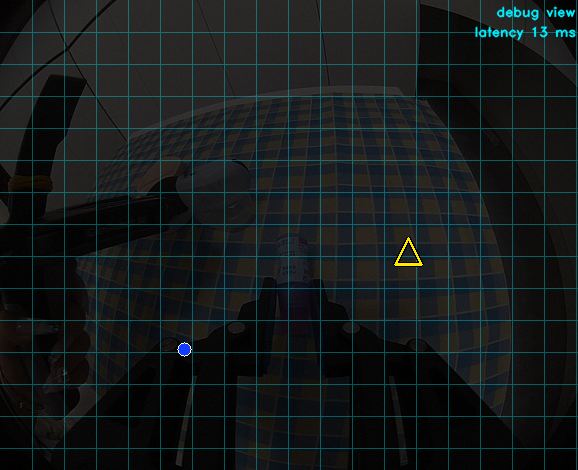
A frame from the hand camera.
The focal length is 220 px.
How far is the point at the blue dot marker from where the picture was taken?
6.5 centimeters
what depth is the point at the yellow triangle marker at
14.6 centimeters
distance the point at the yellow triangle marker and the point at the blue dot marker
15.0 centimeters
